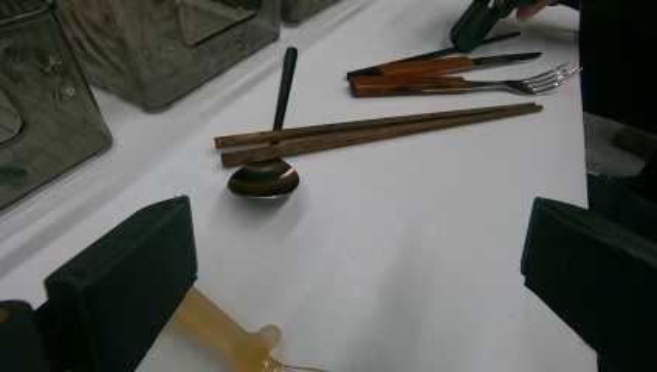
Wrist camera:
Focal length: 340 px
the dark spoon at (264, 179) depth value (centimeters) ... 17.4
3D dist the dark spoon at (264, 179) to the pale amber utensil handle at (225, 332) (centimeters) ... 7.5
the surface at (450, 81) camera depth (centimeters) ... 26.9
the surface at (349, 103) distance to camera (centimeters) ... 24.9
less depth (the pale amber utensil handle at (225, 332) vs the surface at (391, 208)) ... pale amber utensil handle at (225, 332)
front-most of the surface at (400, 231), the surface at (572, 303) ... surface at (572, 303)
